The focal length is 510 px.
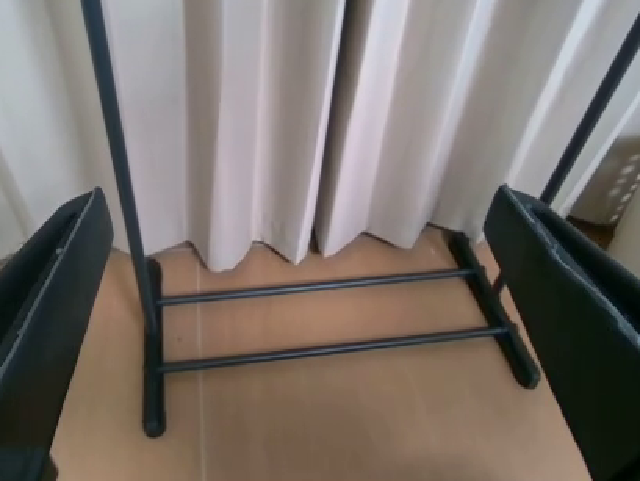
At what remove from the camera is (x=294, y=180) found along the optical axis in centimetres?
108.3

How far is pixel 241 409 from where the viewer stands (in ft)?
3.29

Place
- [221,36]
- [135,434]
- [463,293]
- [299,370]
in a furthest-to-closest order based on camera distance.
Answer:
[463,293] → [299,370] → [135,434] → [221,36]

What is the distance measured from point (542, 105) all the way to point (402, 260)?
1.549ft

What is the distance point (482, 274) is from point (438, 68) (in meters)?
0.54

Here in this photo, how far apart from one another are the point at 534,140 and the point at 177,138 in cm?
81.1

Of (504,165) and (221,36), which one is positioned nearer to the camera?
(221,36)

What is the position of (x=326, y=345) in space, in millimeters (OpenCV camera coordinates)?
(10, 223, 1112)

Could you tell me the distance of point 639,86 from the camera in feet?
3.52

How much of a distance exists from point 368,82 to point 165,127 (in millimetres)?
391

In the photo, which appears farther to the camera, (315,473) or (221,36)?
(315,473)

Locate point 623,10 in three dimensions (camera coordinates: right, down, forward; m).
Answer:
(0.559, -0.428, 0.998)

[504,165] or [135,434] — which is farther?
[504,165]

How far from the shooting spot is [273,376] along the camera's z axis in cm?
106.0

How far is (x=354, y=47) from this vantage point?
869 millimetres

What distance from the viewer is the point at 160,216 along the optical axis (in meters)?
1.13

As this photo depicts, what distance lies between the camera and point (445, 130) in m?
1.05

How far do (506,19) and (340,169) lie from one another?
409 mm

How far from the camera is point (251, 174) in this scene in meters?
1.09

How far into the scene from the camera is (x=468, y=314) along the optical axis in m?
1.23

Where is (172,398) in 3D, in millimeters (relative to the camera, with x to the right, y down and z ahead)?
(-292, 312, 998)

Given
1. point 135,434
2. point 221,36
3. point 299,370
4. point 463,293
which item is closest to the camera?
point 221,36

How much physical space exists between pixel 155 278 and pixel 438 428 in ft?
2.25
